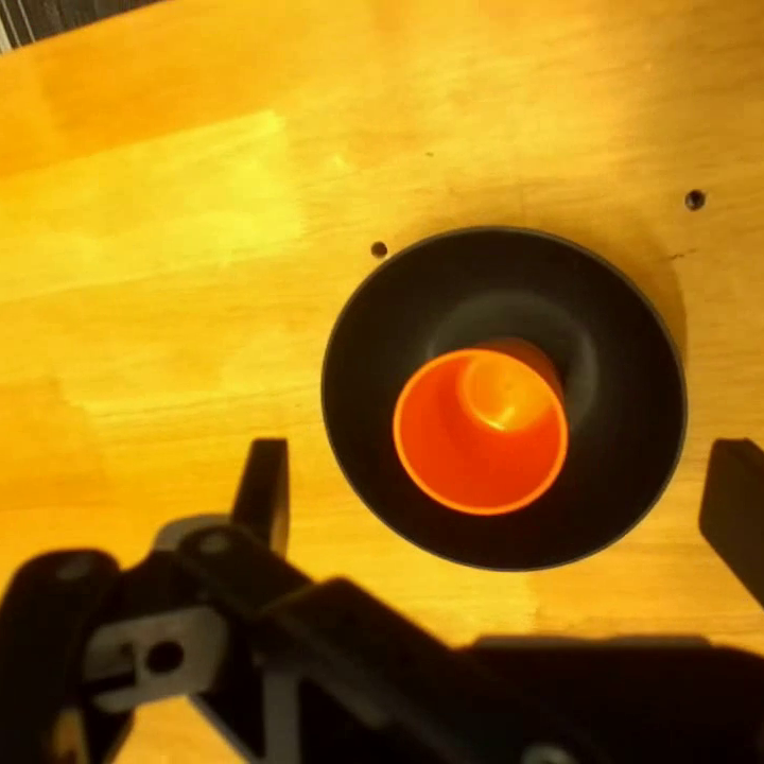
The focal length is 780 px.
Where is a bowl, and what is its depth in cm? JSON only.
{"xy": [624, 456], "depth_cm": 39.4}
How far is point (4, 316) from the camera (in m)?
0.543
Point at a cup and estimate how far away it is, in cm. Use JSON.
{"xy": [475, 446], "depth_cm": 39.5}
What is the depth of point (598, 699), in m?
0.086
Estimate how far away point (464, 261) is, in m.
0.390
